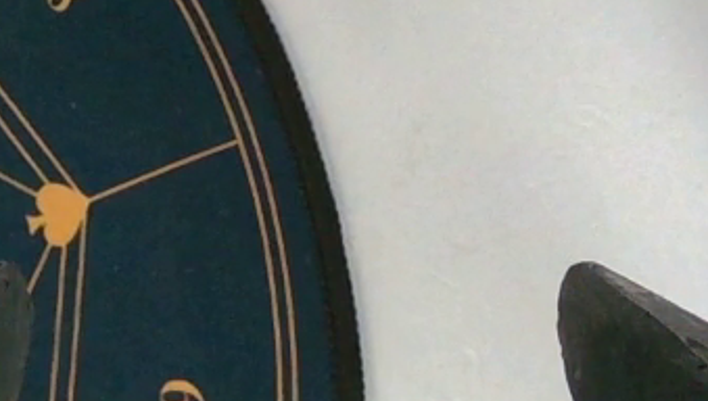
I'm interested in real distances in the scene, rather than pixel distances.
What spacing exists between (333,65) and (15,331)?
0.173m

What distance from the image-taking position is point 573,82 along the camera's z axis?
278mm

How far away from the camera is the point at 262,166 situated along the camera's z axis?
293mm

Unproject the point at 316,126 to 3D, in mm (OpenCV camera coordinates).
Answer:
(-13, -24, 295)

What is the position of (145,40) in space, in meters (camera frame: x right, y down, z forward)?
(-0.073, -0.055, 0.305)

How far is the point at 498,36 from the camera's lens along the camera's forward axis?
0.932 feet

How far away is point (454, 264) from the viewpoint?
0.282 meters

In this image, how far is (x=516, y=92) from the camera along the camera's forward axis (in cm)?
28.2

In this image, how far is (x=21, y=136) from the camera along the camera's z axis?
0.313 meters

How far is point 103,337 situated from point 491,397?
0.129 m

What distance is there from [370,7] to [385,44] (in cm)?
1.4

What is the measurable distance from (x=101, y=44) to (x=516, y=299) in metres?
0.164

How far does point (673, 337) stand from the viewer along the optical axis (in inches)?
4.31

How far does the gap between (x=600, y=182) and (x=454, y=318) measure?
0.060m

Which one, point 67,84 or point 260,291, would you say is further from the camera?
point 67,84

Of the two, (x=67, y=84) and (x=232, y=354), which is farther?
(x=67, y=84)

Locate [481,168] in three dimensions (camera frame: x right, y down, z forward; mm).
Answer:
(39, -10, 282)

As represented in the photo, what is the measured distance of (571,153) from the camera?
0.908 feet

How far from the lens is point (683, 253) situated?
268 millimetres

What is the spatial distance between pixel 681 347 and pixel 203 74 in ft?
0.723

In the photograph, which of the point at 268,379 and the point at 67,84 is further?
the point at 67,84
